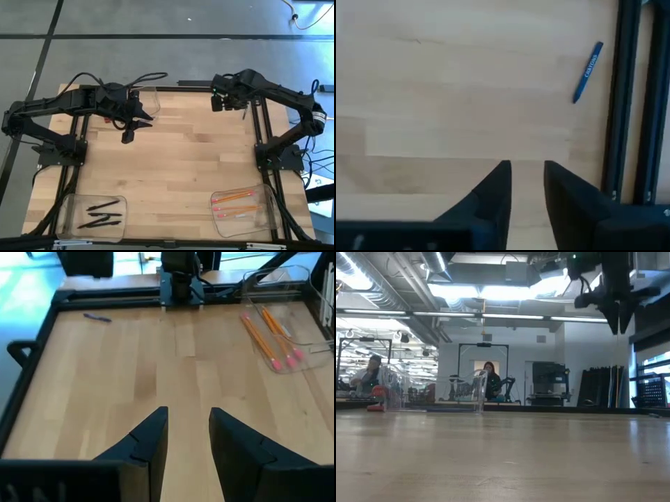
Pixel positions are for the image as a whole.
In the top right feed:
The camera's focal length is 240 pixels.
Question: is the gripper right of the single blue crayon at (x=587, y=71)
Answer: No

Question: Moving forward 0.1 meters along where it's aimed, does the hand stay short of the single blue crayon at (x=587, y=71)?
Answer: Yes

